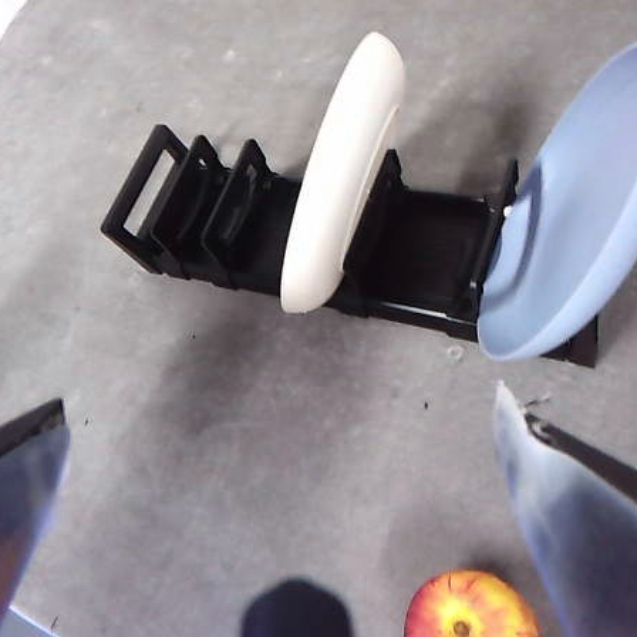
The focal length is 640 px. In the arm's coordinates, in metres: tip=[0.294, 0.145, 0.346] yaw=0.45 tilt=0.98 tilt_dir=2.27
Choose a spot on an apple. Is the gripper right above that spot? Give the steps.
Apple: pixel (471, 607)
Where the gripper would land: (455, 596)
Gap right in the image ≈ 0.008 m
Gap up in the image ≈ -0.006 m
Image right, in the arm's axes = (cos(yaw), sin(yaw)) = (cos(0.45), sin(0.45)) = (0.900, 0.435)
Image up, in the arm's axes = (-sin(yaw), cos(yaw)) = (-0.435, 0.900)
Move = gap right * image right + gap up * image up = 0.008 * (0.900, 0.435) + (-0.006) * (-0.435, 0.900) = (0.010, -0.002) m
New position = tip + move = (0.294, 0.145) + (0.010, -0.002) = (0.304, 0.143) m
Distance to move = sqrt(0.010^2 + (-0.002)^2) = 0.010 m
Lined up (within 0.02 m)? 0.010 < 0.02, so yes
